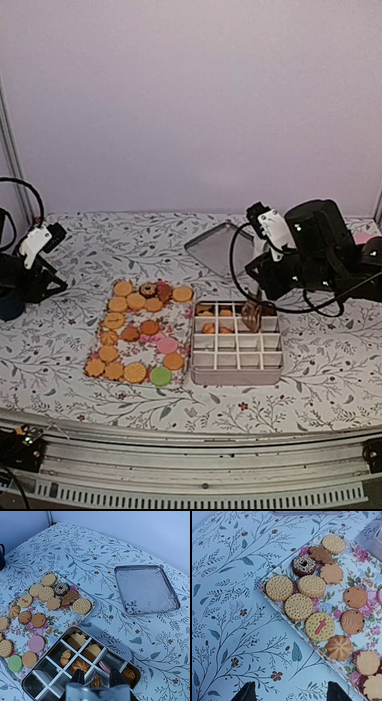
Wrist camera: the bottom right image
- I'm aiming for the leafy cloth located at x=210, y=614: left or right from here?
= left
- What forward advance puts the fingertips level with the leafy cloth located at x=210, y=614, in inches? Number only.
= 7.9
